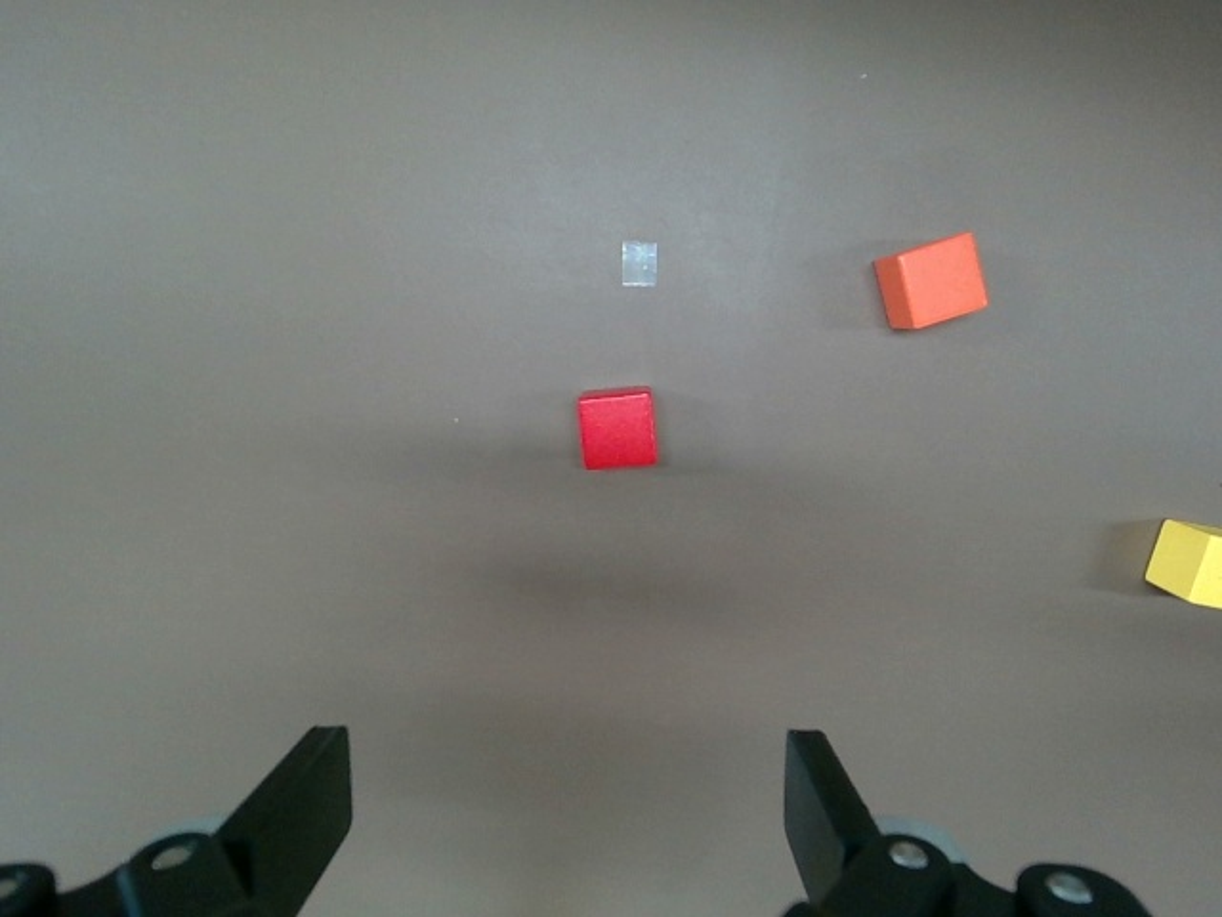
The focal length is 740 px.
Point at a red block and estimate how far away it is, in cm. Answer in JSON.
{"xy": [617, 415], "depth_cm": 49.2}
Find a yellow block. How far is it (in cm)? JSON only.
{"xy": [1186, 562], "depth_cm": 52.4}
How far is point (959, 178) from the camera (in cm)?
50.0
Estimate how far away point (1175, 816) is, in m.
0.599
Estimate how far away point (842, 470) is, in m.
0.545
